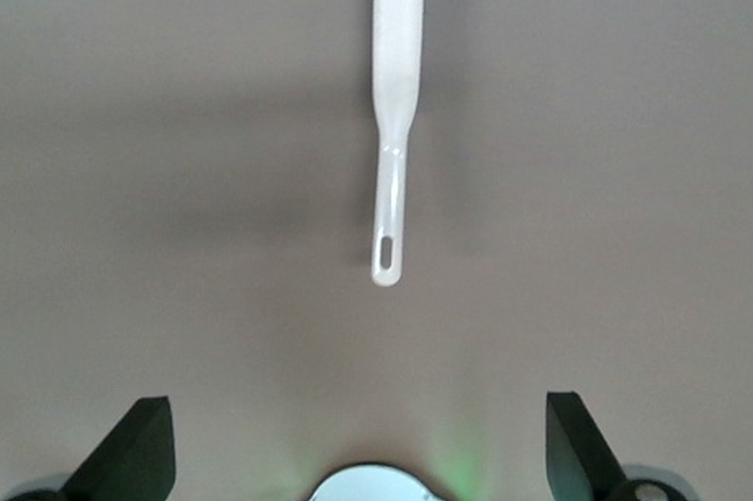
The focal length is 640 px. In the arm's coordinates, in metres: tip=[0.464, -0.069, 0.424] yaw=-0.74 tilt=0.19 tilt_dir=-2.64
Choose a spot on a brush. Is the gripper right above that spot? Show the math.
Brush: at (393, 113)
Going straight down, the gripper lands at: (412, 107)
Error right in the image ≈ -0.016 m
Error up in the image ≈ -0.004 m
Image right, in the arm's axes = (cos(yaw), sin(yaw)) = (cos(-0.74), sin(-0.74)) = (0.738, -0.674)
Image up, in the arm's axes = (-sin(yaw), cos(yaw)) = (0.674, 0.738)
Move = error right × image right + error up × image up = -0.016 × (0.738, -0.674) + (-0.004) × (0.674, 0.738) = (-0.015, 0.008) m
Target = tip + move = (0.464, -0.069) + (-0.015, 0.008) = (0.449, -0.061) m
Distance to move = √((-0.015)² + 0.008²) = 0.017 m
Lined up (within 0.02 m)? 0.017 < 0.02, so yes
